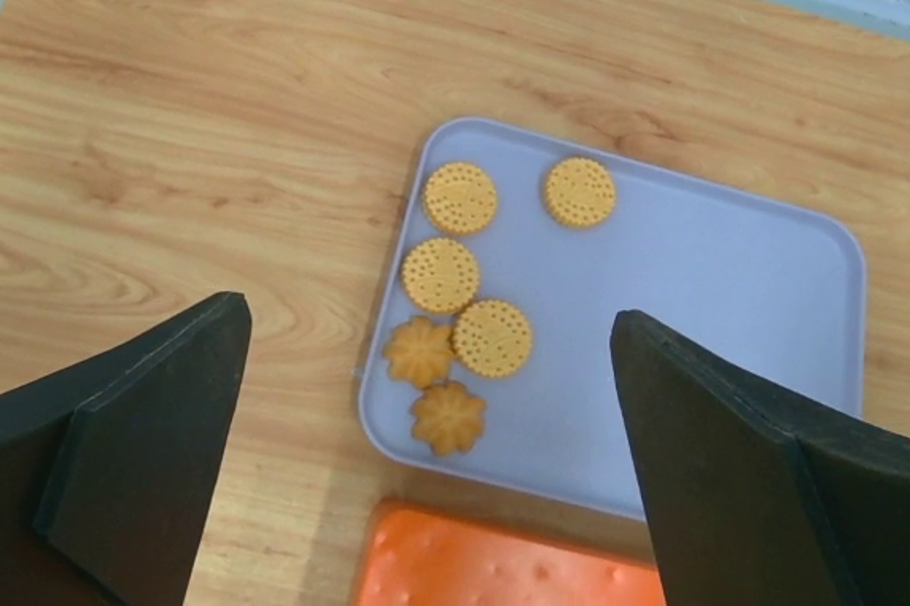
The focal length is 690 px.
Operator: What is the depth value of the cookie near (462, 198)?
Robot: 442 mm
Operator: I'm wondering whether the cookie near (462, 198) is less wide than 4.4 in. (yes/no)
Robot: yes
